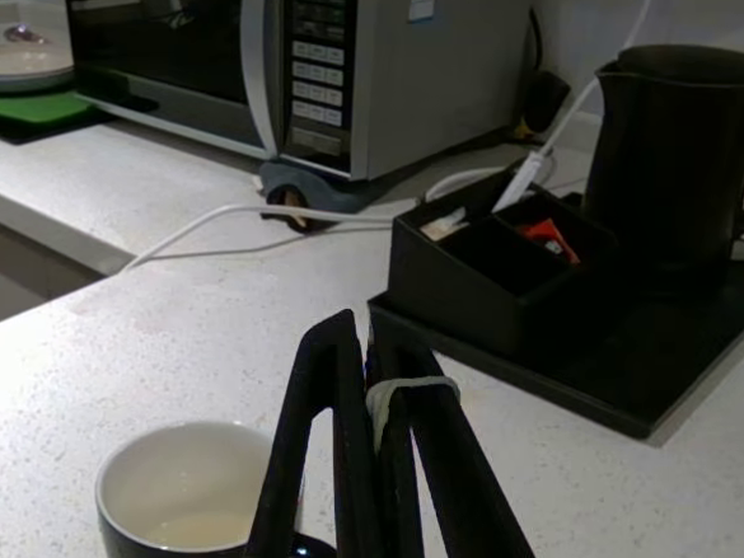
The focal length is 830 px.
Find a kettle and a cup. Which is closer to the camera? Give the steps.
Kettle: at (688, 93), depth ≈ 62.2 cm
Cup: at (179, 478), depth ≈ 39.7 cm
Comparison: 39.7 < 62.2
Closer to the camera: cup
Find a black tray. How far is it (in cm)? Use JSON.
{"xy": [621, 376], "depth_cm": 60.2}
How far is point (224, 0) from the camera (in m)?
0.870
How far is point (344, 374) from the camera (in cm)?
11.7
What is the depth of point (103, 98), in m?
1.066
